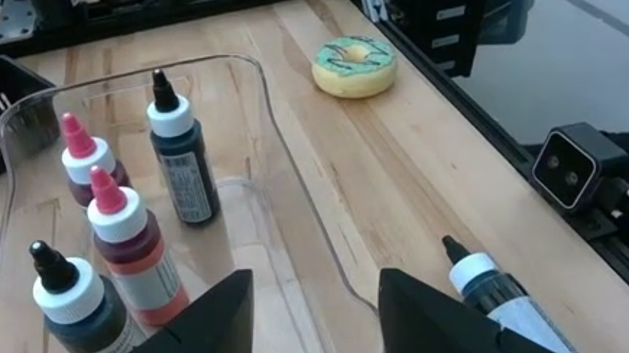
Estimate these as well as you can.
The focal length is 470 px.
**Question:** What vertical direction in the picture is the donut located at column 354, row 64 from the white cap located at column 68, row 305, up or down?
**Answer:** up

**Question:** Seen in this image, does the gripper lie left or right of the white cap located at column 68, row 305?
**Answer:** right

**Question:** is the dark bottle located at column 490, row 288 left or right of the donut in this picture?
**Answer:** right

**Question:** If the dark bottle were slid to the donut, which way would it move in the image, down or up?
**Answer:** up

